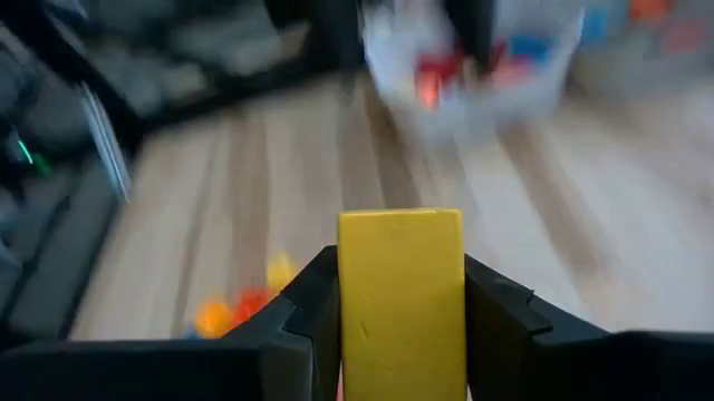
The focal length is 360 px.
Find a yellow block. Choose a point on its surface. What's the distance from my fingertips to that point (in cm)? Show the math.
Where the fingertips would meet: pixel (397, 265), depth ≈ 10.9 cm
Yellow block: pixel (399, 245), depth ≈ 8.0 cm
Ahead = object depth − fingertip depth = 8.0 − 10.9 = -2.9 cm
Right of the fingertips ≈ -0.2 cm
Down from the fingertips ≈ -0.9 cm
Straight-line distance = √(ahead² + right² + down²) = √((-2.9)² + (-0.2)² + (-0.9)²) = 3.0 cm
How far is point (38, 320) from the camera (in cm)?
39.5
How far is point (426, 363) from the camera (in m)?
0.079
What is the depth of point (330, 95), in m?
0.505
